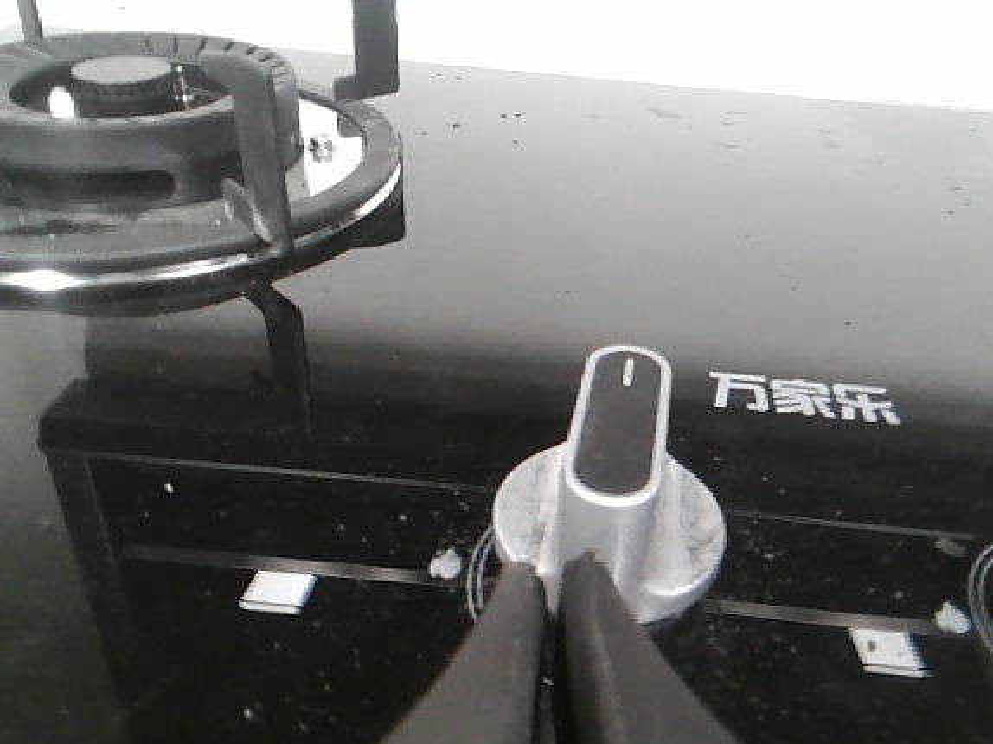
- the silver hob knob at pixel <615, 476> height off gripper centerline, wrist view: up 1.2 centimetres
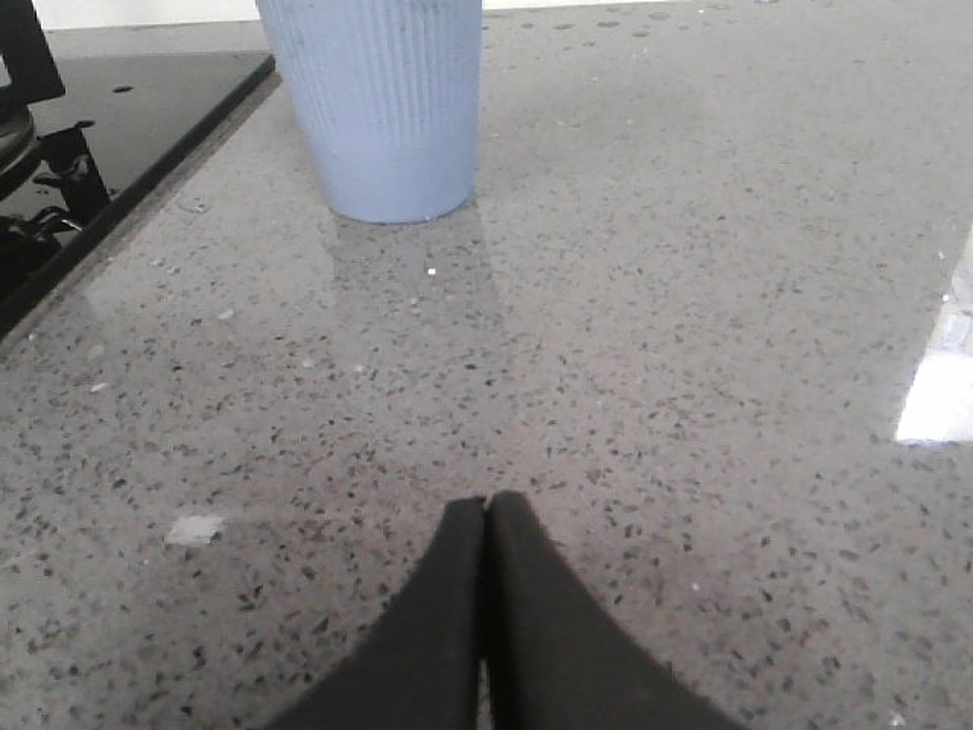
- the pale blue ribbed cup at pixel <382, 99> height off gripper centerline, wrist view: up 6.2 centimetres
